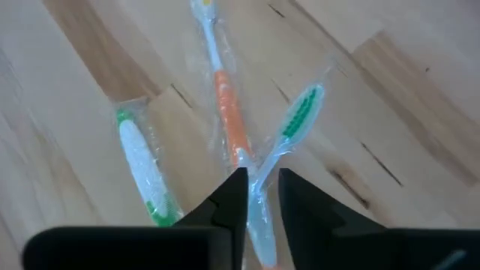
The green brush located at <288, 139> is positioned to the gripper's right.
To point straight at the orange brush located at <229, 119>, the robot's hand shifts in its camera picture up.
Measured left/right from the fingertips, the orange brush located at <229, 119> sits 1.7 centimetres left.
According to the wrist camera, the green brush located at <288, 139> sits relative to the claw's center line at 0.6 centimetres up.
